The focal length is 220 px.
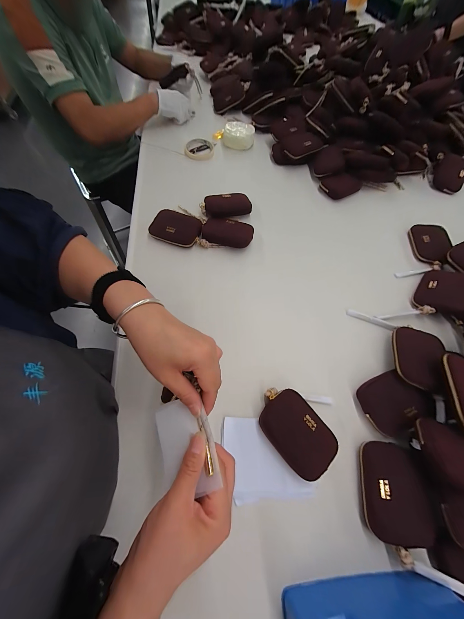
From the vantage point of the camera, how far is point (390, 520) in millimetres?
295

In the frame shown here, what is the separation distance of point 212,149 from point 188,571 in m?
0.866

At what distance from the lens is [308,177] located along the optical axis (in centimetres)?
65.3

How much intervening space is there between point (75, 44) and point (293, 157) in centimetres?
71.2

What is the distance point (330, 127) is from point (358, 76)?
0.782 feet

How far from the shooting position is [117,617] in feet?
0.529

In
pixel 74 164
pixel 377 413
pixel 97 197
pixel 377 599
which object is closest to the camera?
pixel 377 599

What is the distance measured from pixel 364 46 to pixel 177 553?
145.3 centimetres

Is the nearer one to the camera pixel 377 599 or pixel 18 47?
pixel 377 599

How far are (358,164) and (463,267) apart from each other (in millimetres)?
398

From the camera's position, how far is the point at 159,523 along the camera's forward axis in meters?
0.184

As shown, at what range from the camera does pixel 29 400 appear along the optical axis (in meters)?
0.192

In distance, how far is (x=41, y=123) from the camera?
715 mm

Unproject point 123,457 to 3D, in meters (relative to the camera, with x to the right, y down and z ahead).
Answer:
(-0.166, 0.226, 0.334)

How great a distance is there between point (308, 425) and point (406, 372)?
19.7 centimetres

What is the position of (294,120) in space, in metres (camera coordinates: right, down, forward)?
(0.209, -0.632, 0.721)

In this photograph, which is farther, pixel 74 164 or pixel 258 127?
pixel 74 164

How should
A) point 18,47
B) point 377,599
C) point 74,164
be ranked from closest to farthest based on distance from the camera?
point 377,599
point 18,47
point 74,164

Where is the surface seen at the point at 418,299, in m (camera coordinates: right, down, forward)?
(0.405, -0.023, 0.473)

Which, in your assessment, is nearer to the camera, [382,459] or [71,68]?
[382,459]

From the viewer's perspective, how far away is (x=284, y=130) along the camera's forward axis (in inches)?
28.74

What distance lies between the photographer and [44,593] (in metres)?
0.175

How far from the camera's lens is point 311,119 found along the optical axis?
705mm
